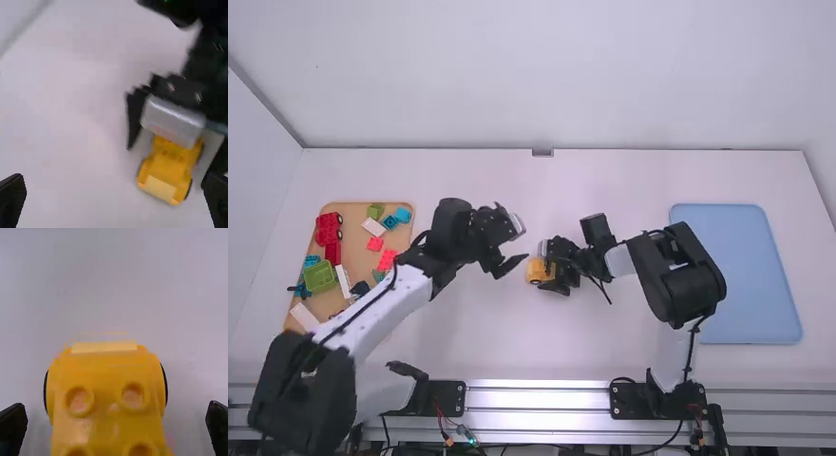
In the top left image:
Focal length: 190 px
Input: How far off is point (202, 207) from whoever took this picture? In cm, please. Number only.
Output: 21.8
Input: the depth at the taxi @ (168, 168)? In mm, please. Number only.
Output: 212
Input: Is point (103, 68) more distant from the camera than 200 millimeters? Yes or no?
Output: Yes.
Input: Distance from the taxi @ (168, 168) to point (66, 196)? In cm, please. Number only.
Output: 14.2
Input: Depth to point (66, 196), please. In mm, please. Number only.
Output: 250
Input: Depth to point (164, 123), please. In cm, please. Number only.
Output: 13.3
